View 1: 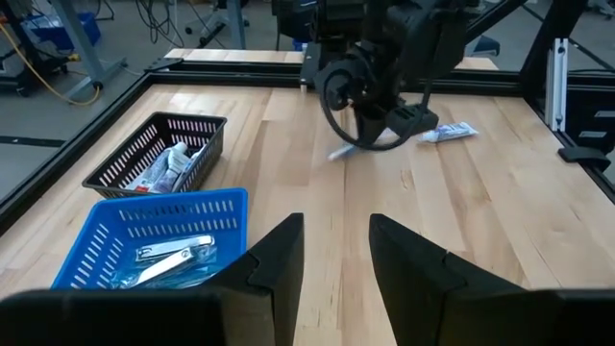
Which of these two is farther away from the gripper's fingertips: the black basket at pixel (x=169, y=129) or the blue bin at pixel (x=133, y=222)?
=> The black basket
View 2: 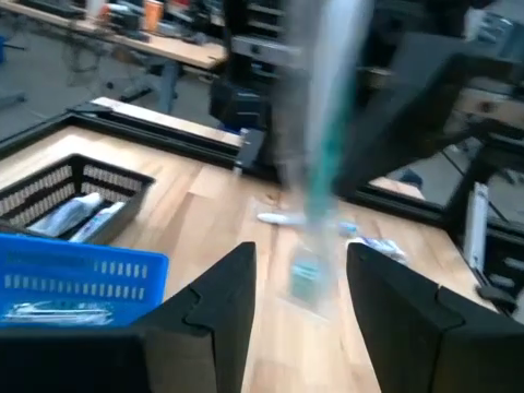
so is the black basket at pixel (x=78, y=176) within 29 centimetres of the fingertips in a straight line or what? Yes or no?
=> No
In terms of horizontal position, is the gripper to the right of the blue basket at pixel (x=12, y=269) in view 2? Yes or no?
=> Yes
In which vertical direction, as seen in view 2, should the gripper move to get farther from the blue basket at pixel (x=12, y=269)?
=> Up
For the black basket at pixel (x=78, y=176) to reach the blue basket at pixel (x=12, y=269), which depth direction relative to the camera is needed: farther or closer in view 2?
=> Closer
